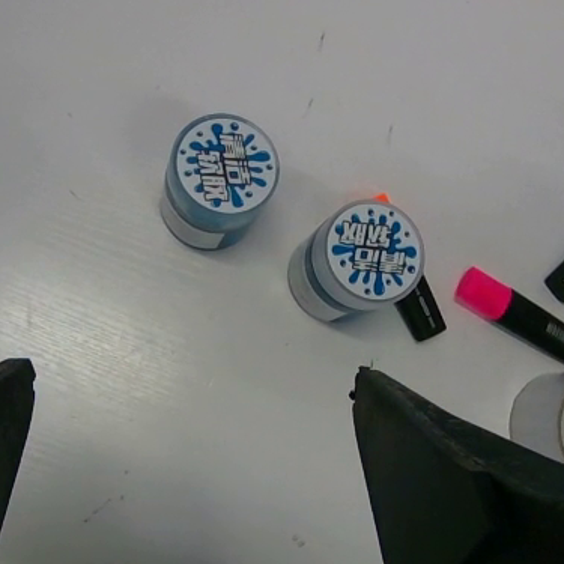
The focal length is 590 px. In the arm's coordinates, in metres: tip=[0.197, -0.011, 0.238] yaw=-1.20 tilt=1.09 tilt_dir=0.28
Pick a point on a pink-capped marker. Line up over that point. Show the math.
Pink-capped marker: at (492, 300)
Where the gripper would land: (138, 410)
Offset right in the image ≈ 0.240 m
Offset up in the image ≈ 0.080 m
Image right, in the arm's axes = (cos(yaw), sin(yaw)) = (cos(-1.20), sin(-1.20)) = (0.362, -0.932)
Image up, in the arm's axes = (-sin(yaw), cos(yaw)) = (0.932, 0.362)
Move = offset right × image right + offset up × image up = 0.240 × (0.362, -0.932) + 0.080 × (0.932, 0.362) = (0.161, -0.195) m
Goal = tip + move = (0.197, -0.011) + (0.161, -0.195) = (0.358, -0.206) m
Distance to move = √(0.161² + (-0.195)²) = 0.253 m
Already lined up (within 0.02 m)? 0.253 ≥ 0.02, so no
